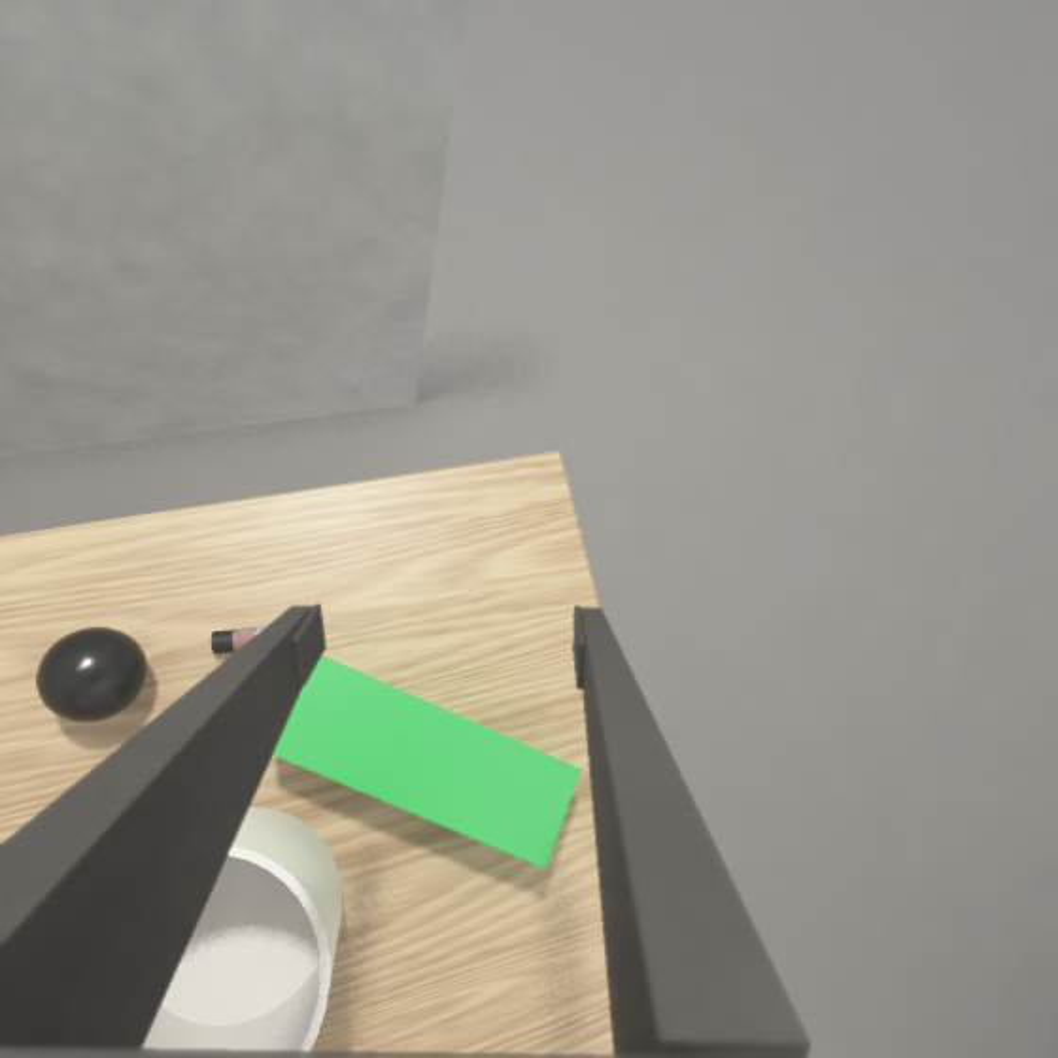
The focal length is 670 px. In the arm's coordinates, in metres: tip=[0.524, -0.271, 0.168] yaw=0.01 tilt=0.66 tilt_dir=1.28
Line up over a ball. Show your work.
Ball: pixel (91, 675)
Where the gripper would land if lowered vertically: (413, 663)
Gap right in the picture ≈ -0.128 m
Gap up in the picture ≈ -0.009 m
Picture right, in the arm's axes = (cos(yaw), sin(yaw)) = (cos(0.01), sin(0.01)) = (1.000, 0.010)
Picture up, in the arm's axes = (-sin(yaw), cos(yaw)) = (-0.010, 1.000)
Move = gap right × picture right + gap up × picture up = -0.128 × (1.000, 0.010) + (-0.009) × (-0.010, 1.000) = (-0.128, -0.010) m
New position = tip + move = (0.524, -0.271) + (-0.128, -0.010) = (0.396, -0.281) m
Length of the move = √((-0.128)² + (-0.010)²) = 0.128 m
Already lined up (within 0.02 m)? 0.128 ≥ 0.02, so no
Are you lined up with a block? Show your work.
Block: pixel (429, 762)
Where the gripper would land if lowered vertically: (413, 663)
Gap right in the picture ≈ 0.008 m
Gap up in the picture ≈ -0.043 m
Picture right, in the arm's axes = (cos(yaw), sin(yaw)) = (cos(0.01), sin(0.01)) = (1.000, 0.010)
Picture up, in the arm's axes = (-sin(yaw), cos(yaw)) = (-0.010, 1.000)
Move = gap right × picture right + gap up × picture up = 0.008 × (1.000, 0.010) + (-0.043) × (-0.010, 1.000) = (0.008, -0.043) m
New position = tip + move = (0.524, -0.271) + (0.008, -0.043) = (0.532, -0.314) m
Length of the move = √(0.008² + (-0.043)²) = 0.044 m
Lined up (within 0.02 m)? 0.044 ≥ 0.02, so no
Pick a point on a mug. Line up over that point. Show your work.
Mug: pixel (259, 945)
Where the gripper would land if lowered vertically: (413, 663)
Gap right in the picture ≈ -0.059 m
Gap up in the picture ≈ -0.119 m
Picture right, in the arm's axes = (cos(yaw), sin(yaw)) = (cos(0.01), sin(0.01)) = (1.000, 0.010)
Picture up, in the arm's axes = (-sin(yaw), cos(yaw)) = (-0.010, 1.000)
Move = gap right × picture right + gap up × picture up = -0.059 × (1.000, 0.010) + (-0.119) × (-0.010, 1.000) = (-0.058, -0.120) m
New position = tip + move = (0.524, -0.271) + (-0.058, -0.120) = (0.466, -0.391) m
Length of the move = √((-0.058)² + (-0.120)²) = 0.133 m
Already lined up (within 0.02 m)? 0.133 ≥ 0.02, so no
